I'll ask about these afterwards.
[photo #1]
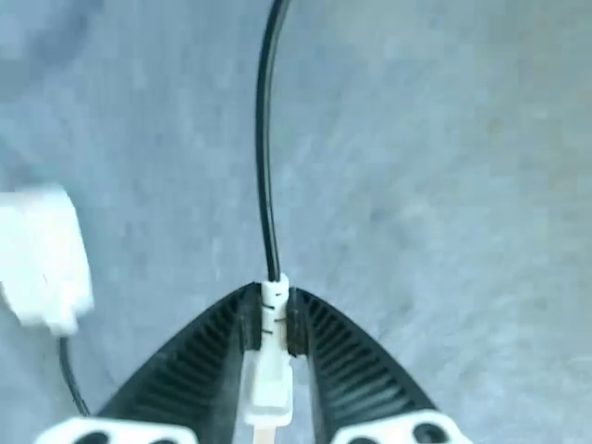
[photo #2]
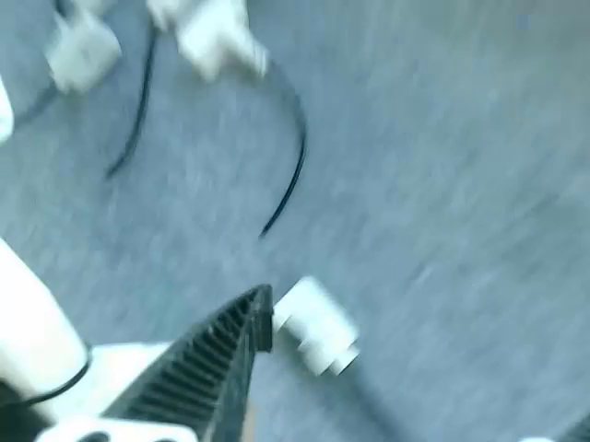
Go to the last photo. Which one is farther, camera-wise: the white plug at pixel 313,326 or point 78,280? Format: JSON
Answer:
{"value": "point 78,280"}
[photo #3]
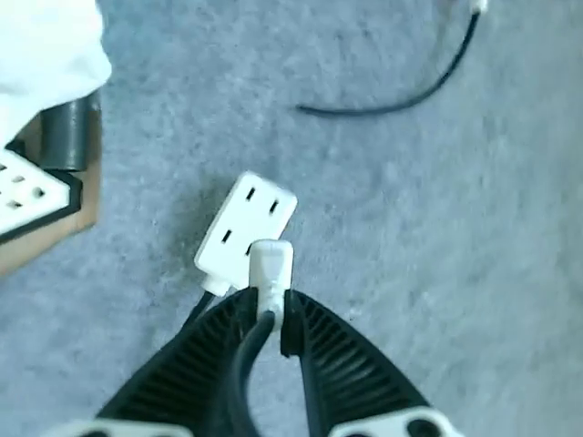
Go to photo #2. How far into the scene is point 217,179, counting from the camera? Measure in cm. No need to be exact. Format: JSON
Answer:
{"value_cm": 28}
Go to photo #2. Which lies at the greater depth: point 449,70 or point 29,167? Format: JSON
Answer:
{"value": "point 29,167"}
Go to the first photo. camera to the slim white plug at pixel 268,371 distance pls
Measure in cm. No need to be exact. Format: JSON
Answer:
{"value_cm": 13}
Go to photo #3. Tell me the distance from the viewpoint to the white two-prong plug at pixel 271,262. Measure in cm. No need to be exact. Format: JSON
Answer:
{"value_cm": 13}
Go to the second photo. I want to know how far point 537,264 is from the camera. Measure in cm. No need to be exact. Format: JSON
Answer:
{"value_cm": 23}
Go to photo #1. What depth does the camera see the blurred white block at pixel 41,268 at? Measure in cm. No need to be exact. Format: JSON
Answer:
{"value_cm": 17}
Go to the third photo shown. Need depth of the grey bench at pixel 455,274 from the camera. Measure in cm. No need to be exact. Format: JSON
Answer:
{"value_cm": 23}
